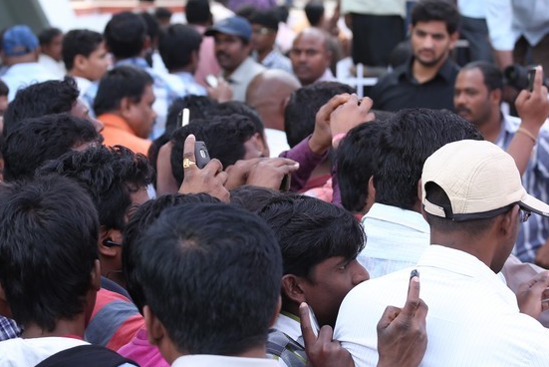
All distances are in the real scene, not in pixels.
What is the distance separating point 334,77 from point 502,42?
1.38 metres

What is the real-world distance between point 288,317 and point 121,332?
401 mm

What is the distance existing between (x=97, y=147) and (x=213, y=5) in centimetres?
1059

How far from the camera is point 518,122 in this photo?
5819 millimetres

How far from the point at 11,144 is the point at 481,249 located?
211 centimetres

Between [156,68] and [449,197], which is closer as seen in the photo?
[449,197]

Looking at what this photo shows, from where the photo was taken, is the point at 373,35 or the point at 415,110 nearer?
the point at 415,110

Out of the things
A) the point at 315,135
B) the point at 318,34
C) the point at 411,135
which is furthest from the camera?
the point at 318,34

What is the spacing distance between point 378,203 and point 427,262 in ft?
1.94

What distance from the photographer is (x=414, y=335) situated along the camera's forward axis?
2.48 metres

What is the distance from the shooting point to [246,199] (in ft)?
10.6

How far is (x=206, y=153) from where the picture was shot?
3812 mm

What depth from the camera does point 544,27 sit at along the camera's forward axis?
298 inches

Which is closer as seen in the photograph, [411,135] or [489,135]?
[411,135]

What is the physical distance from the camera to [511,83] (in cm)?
635

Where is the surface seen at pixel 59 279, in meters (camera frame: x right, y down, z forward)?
(-0.46, 0.20, 2.61)

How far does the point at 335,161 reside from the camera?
372 centimetres

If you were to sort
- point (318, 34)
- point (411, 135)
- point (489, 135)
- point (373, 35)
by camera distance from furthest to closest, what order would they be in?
point (373, 35) → point (318, 34) → point (489, 135) → point (411, 135)

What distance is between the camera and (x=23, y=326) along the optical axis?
2658mm

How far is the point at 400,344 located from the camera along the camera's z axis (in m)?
2.49

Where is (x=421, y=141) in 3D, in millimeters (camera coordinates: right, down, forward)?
(389, -112, 3167)

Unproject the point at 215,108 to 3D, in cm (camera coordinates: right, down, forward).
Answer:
(-25, -32, 511)

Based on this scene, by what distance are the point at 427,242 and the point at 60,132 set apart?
1596 millimetres
